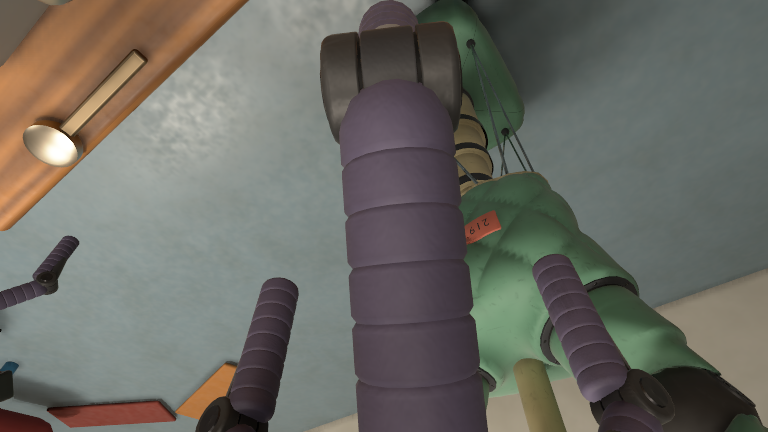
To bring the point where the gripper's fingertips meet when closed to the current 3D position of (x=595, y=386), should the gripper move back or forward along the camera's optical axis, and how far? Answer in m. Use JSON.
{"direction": "back", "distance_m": 0.023}

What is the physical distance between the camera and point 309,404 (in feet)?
10.462

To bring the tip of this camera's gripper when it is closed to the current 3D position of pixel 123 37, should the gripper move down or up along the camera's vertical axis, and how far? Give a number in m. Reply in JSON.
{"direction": "up", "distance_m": 0.234}

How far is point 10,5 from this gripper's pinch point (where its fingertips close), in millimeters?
514

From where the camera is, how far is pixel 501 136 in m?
1.456

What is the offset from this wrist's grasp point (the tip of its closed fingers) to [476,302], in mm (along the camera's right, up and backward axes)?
(132, -130, -478)

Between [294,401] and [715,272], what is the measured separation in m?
2.912

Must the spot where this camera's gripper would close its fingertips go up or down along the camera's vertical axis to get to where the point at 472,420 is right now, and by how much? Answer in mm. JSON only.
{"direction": "down", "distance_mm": 20}

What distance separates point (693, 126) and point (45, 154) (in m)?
2.081

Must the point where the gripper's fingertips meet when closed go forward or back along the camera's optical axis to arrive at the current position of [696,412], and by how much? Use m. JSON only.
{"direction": "forward", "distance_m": 0.292}

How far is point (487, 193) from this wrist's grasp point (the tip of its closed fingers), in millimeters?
610

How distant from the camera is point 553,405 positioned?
0.611m

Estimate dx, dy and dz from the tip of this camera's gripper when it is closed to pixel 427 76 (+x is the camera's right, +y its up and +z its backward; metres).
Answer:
(-0.003, 0.016, 0.087)

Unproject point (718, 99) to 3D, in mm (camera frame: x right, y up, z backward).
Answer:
(1307, 455, -1587)

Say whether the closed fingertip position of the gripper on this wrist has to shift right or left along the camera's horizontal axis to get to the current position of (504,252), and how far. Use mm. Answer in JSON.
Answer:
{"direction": "right", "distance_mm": 174}

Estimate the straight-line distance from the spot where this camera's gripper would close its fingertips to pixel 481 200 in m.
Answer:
0.607

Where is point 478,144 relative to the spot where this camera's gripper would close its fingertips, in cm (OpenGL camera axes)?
(24.1, 18.8, -93.6)

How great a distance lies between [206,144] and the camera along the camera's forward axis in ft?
5.538

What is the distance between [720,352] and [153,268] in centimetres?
301.5

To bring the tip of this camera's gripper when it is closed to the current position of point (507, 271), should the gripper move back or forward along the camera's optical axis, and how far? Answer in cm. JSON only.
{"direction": "forward", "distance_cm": 45.6}
